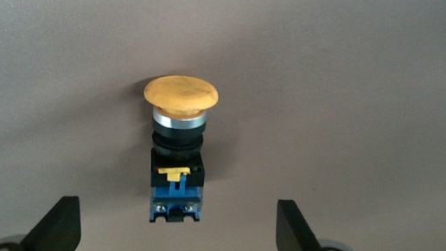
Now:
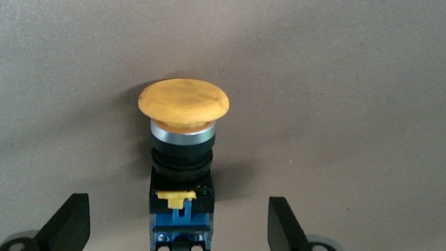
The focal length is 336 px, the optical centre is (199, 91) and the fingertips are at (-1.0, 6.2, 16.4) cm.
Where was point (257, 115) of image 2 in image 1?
[239, 107]
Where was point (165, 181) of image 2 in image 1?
[164, 159]
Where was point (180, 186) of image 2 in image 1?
[176, 164]
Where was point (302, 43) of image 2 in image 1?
[277, 48]
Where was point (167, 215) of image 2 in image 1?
[165, 188]
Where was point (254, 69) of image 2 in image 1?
[238, 69]
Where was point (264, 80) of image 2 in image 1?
[246, 78]
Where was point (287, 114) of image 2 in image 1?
[264, 106]
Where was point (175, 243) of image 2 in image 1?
[170, 213]
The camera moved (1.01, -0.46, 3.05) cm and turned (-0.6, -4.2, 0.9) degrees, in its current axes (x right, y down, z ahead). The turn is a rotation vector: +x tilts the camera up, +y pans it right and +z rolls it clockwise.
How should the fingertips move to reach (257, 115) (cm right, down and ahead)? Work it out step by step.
Same point in image 1: (239, 107)
Lens distortion: small
With the camera's turn undone = (239, 107) rotated by (0.6, 4.2, -0.9) degrees = (264, 103)
Shift in y = 103 − 115 = -12 px
Pixels from centre = 103 − 91 = 12 px
Depth = (focal length × move down − pixels from centre × move ahead) / shift = (336 × (-0.46) − 12 × 3.05) / (-12) = (-154.56 − 36.6) / (-12) = -191.16 / (-12) = 15.9 cm
Right of the camera = (x − centre x) × depth / focal length = (257 − 199) × 15.9 / 336 = 2.7 cm
Down from the camera = (y − centre y) × depth / focal length = (115 − 91) × 15.9 / 336 = 1.1 cm
From the fingertips = (right, down, depth) − fingertips = (2.7, 1.1, 15.9) − (-1.0, 6.2, 16.4) = (3.7, -5.1, -0.5) cm
Would closing now pinch that exact spot? no
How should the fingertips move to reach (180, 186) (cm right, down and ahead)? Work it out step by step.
Same point in image 1: (176, 164)
Lens distortion: small
With the camera's turn undone = (176, 164) rotated by (0.6, 4.2, -0.9) degrees = (202, 160)
Shift in y = 160 − 186 = -26 px
Pixels from centre = 160 − 91 = 69 px
Depth = (focal length × move down − pixels from centre × move ahead) / shift = (336 × (-0.46) − 69 × 3.05) / (-26) = (-154.56 − 210.45) / (-26) = -365.01 / (-26) = 14.0 cm
Right of the camera = (x − centre x) × depth / focal length = (180 − 199) × 14.0 / 336 = -0.8 cm
Down from the camera = (y − centre y) × depth / focal length = (186 − 91) × 14.0 / 336 = 4.0 cm
From the fingertips = (right, down, depth) − fingertips = (-0.8, 4.0, 14.0) − (-1.0, 6.2, 16.4) = (0.2, -2.2, -2.4) cm
Would closing now pinch that exact spot? no
